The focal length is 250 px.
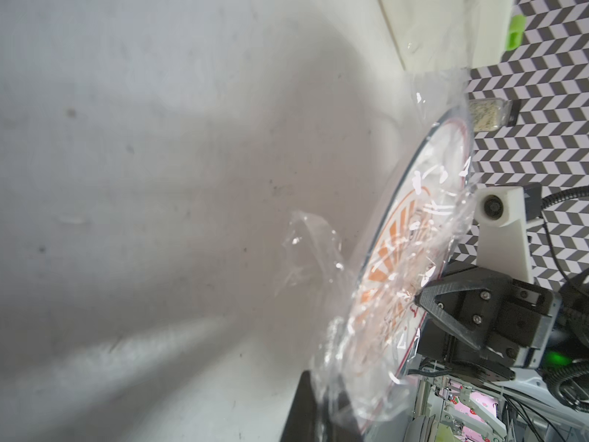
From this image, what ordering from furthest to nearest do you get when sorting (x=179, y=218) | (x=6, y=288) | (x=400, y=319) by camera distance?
(x=400, y=319)
(x=179, y=218)
(x=6, y=288)

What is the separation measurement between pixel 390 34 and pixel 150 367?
226mm

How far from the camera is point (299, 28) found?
3.65 inches

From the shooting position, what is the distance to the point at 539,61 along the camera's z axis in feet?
1.664

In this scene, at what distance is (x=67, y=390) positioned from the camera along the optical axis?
0.199ft

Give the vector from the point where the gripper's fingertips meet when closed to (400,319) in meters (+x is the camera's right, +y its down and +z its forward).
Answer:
(0.068, 0.007, 0.063)

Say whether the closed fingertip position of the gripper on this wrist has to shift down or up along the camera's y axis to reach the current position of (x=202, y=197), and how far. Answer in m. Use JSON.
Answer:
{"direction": "up", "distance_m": 0.059}

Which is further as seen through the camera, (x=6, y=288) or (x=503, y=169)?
(x=503, y=169)

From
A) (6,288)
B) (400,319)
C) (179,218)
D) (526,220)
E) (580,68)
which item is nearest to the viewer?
(6,288)

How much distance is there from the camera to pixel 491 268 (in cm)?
22.4

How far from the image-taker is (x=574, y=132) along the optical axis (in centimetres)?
48.8

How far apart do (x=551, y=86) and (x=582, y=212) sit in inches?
9.74

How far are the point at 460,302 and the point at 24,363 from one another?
261mm

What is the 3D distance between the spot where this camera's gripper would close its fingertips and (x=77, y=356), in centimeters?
6.7

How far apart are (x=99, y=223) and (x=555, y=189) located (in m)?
0.748

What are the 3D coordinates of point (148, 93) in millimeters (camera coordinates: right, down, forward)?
(-35, -29, 60)

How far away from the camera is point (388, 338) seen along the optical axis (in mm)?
148

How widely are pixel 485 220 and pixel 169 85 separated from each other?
0.254 metres

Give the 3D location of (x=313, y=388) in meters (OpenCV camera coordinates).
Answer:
(0.006, 0.050, 0.078)

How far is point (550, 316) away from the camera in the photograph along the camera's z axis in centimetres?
19.0

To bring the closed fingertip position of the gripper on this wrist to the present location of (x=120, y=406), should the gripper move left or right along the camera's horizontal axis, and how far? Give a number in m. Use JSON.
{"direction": "left", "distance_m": 0.053}

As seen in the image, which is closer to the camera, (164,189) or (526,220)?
(164,189)

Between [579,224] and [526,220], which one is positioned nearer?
[526,220]

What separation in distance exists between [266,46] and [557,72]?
0.706m

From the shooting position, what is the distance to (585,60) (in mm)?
471

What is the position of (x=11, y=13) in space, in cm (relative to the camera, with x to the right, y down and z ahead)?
(-4.9, -3.3, 4.3)

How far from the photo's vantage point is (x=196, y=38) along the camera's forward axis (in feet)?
0.219
